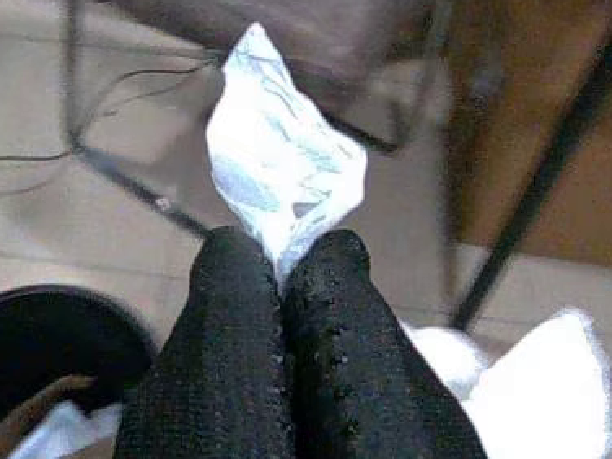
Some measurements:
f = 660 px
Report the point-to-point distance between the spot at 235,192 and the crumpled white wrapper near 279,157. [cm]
about 0.9 cm

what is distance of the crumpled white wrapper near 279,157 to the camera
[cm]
about 10.0 cm

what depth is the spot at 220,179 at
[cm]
about 10.1 cm

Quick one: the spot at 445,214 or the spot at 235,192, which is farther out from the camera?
the spot at 445,214

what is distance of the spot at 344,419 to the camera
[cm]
about 6.1 cm

